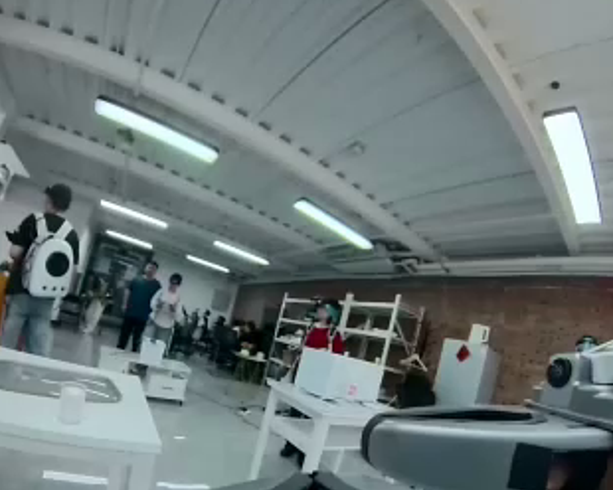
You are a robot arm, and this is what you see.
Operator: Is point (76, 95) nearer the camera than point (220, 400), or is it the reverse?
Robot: Point (76, 95).
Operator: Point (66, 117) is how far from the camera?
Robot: Approx. 3.3 m.
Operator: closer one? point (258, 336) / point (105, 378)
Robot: Point (105, 378).
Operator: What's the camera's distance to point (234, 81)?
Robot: Approx. 2.5 m.
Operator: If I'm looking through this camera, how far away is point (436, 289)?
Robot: Approx. 4.2 m.
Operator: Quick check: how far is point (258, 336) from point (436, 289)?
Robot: Approx. 3.5 m.
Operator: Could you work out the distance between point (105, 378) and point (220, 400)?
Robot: Approx. 3.3 m.
